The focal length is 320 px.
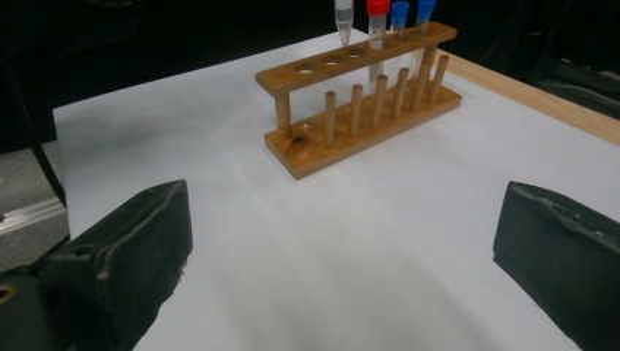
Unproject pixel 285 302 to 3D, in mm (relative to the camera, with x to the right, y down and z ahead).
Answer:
(-16, 87, 221)

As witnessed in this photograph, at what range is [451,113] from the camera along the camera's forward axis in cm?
38.6

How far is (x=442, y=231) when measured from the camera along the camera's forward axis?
0.260 meters

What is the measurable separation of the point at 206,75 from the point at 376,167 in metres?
0.306

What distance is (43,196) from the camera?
118.6 cm

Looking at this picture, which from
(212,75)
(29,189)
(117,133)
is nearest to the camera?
(117,133)

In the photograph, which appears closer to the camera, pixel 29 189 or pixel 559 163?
pixel 559 163

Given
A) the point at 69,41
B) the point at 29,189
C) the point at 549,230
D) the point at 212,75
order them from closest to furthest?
the point at 549,230 < the point at 69,41 < the point at 212,75 < the point at 29,189

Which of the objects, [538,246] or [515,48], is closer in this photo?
[538,246]

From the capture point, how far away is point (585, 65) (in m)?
1.738

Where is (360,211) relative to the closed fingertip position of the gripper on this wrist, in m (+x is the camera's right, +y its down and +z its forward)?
(0.036, 0.022, 0.165)

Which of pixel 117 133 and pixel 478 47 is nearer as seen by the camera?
pixel 117 133

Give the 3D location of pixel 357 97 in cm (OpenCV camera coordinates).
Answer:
(4.6, -7.4, 29.6)

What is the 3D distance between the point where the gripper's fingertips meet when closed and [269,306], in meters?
0.139

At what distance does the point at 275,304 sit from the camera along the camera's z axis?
219 millimetres

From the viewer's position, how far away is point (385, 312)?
0.213m

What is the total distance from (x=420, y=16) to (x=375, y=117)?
0.118 meters

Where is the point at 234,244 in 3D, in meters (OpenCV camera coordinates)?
(-0.060, 0.055, 0.256)

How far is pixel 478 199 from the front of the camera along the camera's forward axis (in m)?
0.285

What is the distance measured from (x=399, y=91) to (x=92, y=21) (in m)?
0.296

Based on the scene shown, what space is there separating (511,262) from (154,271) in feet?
0.292

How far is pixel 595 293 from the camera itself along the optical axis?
63mm

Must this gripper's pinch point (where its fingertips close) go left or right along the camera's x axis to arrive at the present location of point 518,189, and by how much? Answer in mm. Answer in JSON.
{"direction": "right", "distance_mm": 44}

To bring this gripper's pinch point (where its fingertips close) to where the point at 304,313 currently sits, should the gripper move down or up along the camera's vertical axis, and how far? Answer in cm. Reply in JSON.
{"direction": "down", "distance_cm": 8.5}

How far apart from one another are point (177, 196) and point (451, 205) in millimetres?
256

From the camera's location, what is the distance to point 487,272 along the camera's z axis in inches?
9.17

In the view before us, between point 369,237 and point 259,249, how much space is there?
3.49 inches
